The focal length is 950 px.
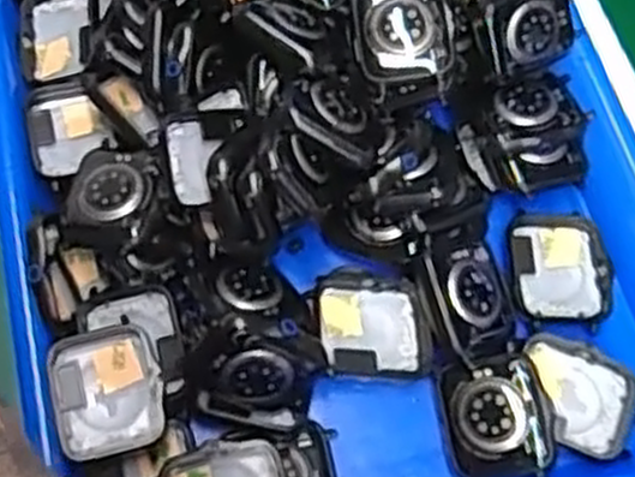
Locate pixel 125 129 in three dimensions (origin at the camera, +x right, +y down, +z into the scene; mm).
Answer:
(-76, -43, 369)

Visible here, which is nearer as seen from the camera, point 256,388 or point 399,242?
point 256,388

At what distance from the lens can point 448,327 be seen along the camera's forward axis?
0.361 meters

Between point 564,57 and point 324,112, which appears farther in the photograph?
point 564,57

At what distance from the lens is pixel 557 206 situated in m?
0.394

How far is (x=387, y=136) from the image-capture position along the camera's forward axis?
14.48 inches

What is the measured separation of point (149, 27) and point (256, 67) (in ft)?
0.155

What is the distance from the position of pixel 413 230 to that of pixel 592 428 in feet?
0.310

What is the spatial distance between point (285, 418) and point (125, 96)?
0.468 feet

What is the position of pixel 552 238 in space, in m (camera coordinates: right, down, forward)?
(0.094, -0.001, 0.396)

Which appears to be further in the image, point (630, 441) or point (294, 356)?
point (630, 441)

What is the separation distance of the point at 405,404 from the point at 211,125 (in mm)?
129

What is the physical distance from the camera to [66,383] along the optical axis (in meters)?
0.338

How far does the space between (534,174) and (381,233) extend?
0.220 feet

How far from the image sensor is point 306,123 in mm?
342

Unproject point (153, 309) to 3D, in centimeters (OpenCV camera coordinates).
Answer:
(-6.1, 2.6, 35.1)

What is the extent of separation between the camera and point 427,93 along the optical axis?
37.1 centimetres

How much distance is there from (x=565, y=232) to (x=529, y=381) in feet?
0.235

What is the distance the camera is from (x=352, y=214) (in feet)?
1.244

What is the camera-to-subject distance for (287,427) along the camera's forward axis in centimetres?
35.0

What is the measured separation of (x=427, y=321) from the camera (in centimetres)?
36.5
